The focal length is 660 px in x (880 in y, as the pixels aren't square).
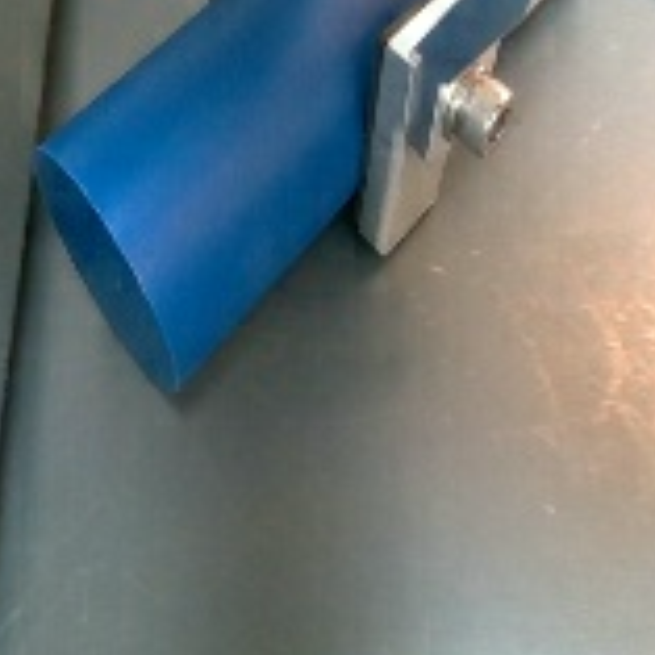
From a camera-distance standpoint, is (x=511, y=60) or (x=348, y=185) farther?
(x=511, y=60)

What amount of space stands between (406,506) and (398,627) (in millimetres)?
16

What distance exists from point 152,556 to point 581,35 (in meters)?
0.143

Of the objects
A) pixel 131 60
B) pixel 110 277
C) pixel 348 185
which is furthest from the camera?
pixel 131 60

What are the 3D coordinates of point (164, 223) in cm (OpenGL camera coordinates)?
(-2.8, 1.4, -11.0)

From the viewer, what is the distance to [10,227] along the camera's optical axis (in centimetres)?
13.0

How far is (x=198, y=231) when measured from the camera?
0.113m

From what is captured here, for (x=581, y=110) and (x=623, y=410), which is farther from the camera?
(x=581, y=110)

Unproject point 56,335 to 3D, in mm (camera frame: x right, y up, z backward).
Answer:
(-55, -1, -130)

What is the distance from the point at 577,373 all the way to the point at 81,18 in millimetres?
142

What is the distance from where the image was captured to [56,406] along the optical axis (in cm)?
12.3

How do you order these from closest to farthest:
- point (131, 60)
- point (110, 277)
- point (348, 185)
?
1. point (110, 277)
2. point (348, 185)
3. point (131, 60)

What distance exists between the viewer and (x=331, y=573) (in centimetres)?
11.2

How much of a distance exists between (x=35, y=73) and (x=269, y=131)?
0.069 metres

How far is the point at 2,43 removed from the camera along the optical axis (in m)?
0.144

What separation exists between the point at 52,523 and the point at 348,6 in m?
0.094

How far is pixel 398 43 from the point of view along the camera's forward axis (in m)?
0.115

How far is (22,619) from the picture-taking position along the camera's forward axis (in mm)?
107

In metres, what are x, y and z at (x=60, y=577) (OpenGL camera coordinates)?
(-0.045, -0.032, -0.110)

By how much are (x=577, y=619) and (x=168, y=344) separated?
76 millimetres

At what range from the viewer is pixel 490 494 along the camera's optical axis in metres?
0.119

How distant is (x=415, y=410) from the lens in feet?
0.411

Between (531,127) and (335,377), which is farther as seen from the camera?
(531,127)
